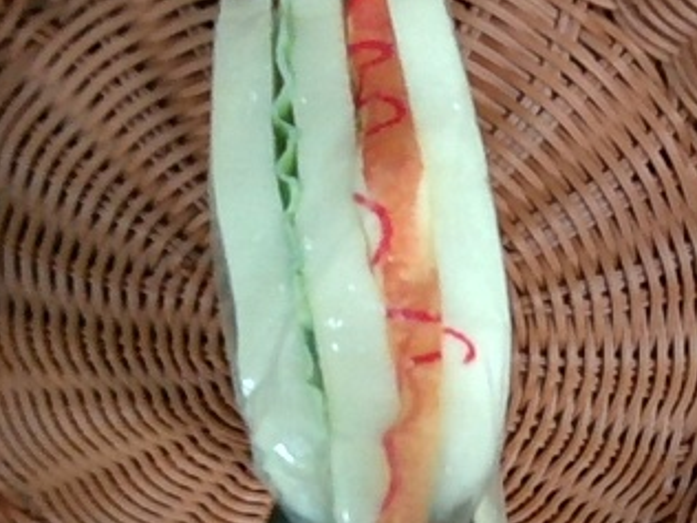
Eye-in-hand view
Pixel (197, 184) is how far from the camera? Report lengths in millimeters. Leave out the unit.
223
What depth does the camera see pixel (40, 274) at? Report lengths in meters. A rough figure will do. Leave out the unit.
0.24
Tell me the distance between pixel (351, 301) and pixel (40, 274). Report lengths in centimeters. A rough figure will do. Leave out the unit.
13
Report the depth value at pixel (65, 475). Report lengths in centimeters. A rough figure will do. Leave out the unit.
26
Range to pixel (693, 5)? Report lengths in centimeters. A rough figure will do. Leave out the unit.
17
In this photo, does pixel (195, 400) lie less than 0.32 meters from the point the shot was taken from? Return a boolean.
True
